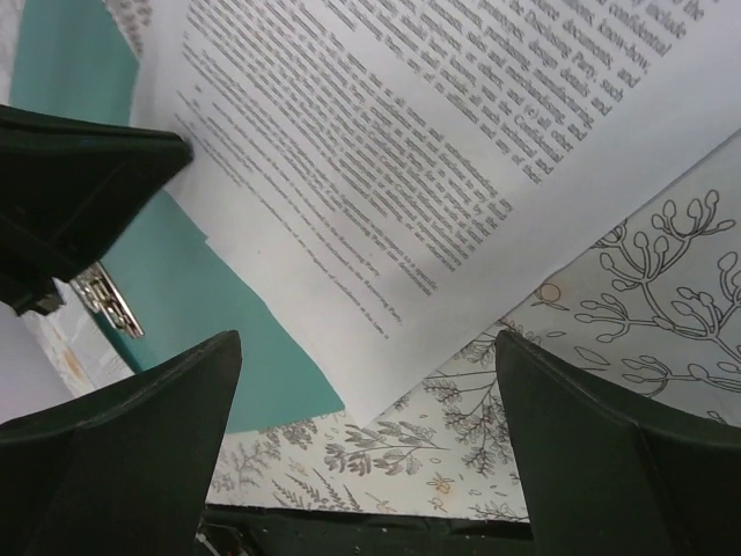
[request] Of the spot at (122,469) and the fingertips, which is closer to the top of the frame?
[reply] The fingertips are nearer the top of the frame than the spot at (122,469).
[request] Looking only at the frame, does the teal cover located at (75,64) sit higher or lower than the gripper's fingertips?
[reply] The teal cover located at (75,64) is higher in the frame.
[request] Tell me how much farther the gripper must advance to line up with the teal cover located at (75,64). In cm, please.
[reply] It's 19.4cm.
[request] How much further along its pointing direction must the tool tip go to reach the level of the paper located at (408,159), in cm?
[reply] Looks like 5.6cm.
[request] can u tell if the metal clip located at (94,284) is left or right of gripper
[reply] I'm going with left.
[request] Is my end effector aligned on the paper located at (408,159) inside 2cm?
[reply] nope
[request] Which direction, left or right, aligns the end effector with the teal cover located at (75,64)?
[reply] For the teal cover located at (75,64), it's left.
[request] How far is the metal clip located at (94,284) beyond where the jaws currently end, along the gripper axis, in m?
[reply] About 0.170m along the axis.
